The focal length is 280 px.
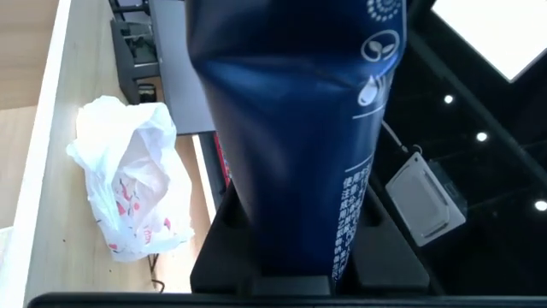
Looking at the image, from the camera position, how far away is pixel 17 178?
2.687 feet

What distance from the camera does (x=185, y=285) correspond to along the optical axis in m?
0.705

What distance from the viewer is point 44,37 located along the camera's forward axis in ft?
2.759
